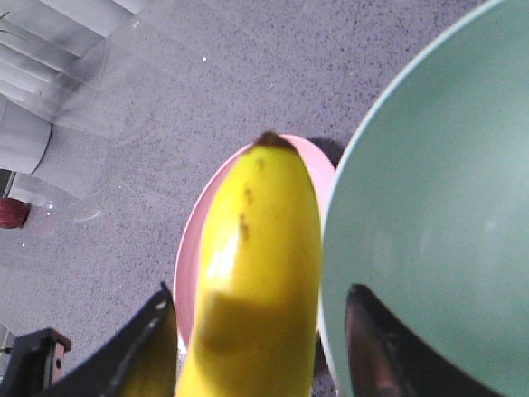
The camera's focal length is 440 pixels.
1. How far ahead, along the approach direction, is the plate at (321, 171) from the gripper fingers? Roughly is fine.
8in
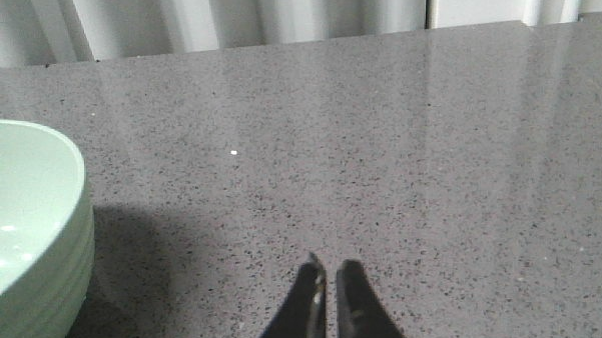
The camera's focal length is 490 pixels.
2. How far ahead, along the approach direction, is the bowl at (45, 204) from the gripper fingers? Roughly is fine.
7in
